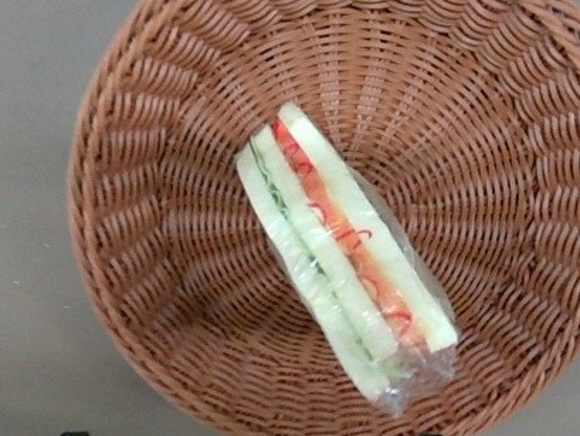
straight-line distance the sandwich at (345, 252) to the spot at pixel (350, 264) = 0.7 cm.
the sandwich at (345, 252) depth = 24.7 cm.
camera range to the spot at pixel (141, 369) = 31.6 cm.
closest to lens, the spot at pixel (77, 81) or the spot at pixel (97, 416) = The spot at pixel (77, 81).
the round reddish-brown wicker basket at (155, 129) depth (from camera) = 31.2 cm.
